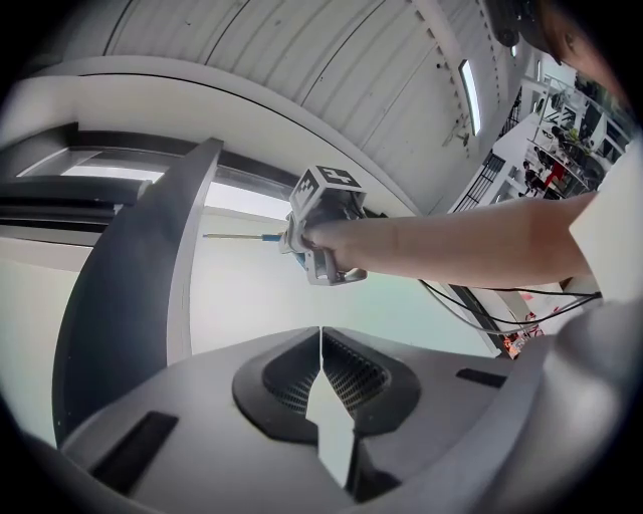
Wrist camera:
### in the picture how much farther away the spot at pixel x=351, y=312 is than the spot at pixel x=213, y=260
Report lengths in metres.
About 0.088 meters.

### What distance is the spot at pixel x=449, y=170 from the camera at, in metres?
About 2.060 meters.

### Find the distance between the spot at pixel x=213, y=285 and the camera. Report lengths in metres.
About 0.222 meters.

